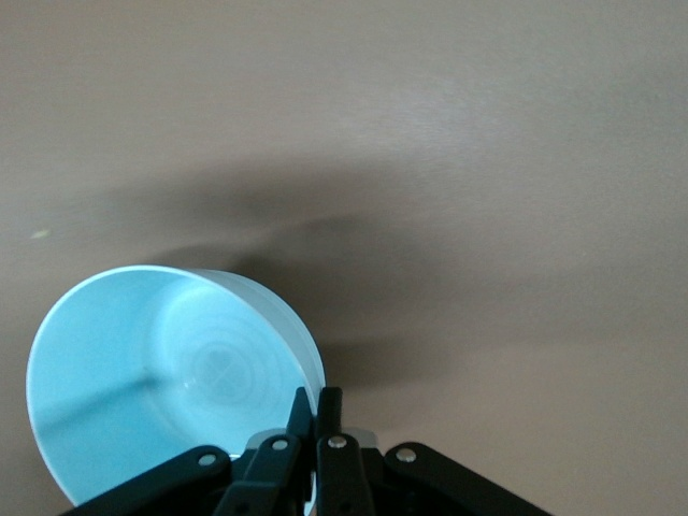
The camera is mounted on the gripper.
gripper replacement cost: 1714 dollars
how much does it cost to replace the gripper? 1714 dollars
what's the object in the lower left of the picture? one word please cup
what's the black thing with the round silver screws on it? it's the robot's gripper.
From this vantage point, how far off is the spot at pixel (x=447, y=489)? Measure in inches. It's 3.8 inches away.
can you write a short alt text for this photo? a black gripper holds the rim of an empty light blue cup above a plain beige surface.
